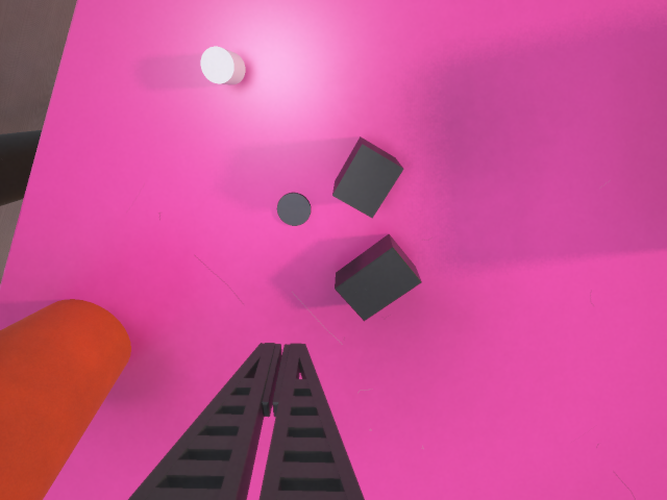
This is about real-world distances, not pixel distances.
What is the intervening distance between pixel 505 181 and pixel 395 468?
212 mm

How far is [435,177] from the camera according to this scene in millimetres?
198

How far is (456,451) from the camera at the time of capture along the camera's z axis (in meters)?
0.267

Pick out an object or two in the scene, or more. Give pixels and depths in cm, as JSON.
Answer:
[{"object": "cap", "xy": [222, 66], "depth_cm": 16.4}, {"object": "coin", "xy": [294, 208], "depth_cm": 20.5}, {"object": "cup", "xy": [53, 389], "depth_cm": 17.7}, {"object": "block", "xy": [367, 177], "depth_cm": 16.7}]

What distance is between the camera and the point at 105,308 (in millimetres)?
235

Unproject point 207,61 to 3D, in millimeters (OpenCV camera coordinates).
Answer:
(-54, -80, 164)

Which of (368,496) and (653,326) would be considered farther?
(368,496)

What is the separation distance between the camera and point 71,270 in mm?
226

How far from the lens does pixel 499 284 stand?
0.219 metres

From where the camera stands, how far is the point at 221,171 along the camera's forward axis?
0.201 metres

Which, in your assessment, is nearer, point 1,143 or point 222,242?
point 222,242

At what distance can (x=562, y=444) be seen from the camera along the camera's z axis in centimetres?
26.1

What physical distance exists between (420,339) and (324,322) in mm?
59

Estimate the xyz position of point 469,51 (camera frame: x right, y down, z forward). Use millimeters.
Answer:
(62, -91, 176)

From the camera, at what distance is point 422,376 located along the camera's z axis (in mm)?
245

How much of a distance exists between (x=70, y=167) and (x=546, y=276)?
0.872ft

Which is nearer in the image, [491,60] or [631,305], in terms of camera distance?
[491,60]

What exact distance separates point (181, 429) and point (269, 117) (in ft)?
0.724
